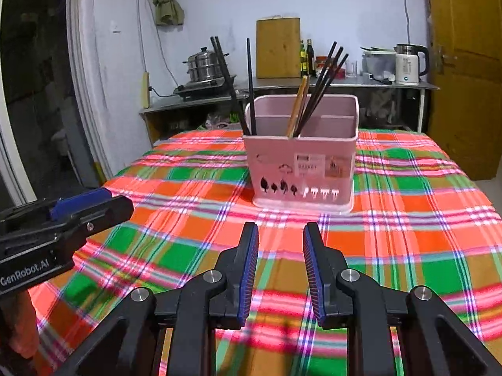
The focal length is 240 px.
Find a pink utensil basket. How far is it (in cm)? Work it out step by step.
Pixel: (307, 172)
Edge pixels: (245, 148), (354, 155)
Size in the image = sqrt((354 - 245)^2 + (155 - 148)^2) = 109 px
Actual size: about 13.6 cm
Distance from the camera = focal length * actual size / size in the image = 240 * 13.6 / 109 = 29.9 cm
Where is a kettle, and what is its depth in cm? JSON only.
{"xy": [408, 60], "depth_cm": 108.9}
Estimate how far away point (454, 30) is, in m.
1.009
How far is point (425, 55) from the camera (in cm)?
105.8
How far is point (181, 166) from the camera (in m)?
0.470
